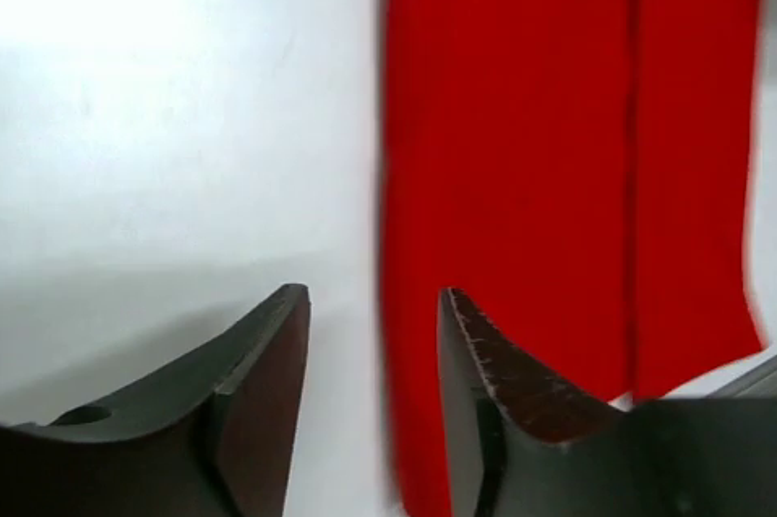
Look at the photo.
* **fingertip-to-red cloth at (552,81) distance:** 0.131 metres
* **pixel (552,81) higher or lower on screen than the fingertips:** higher
